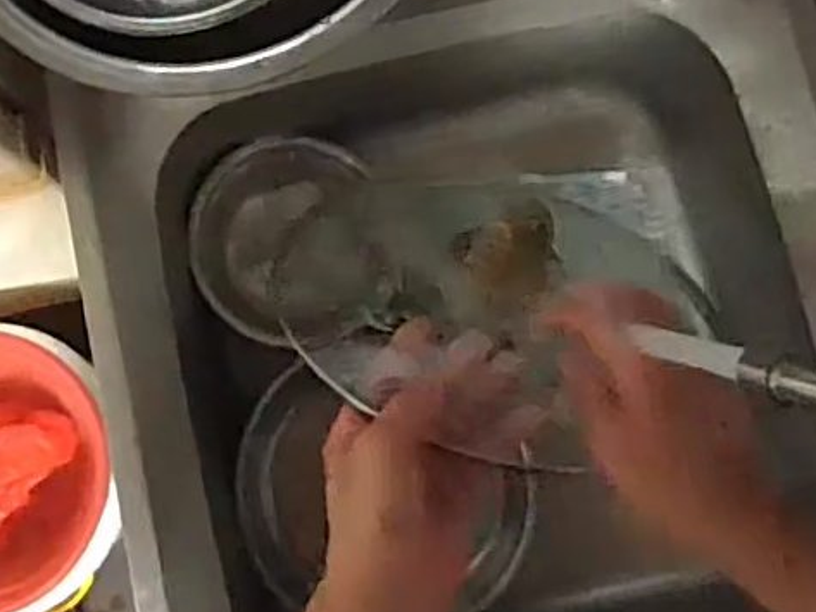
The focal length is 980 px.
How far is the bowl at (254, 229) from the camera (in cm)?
76.5
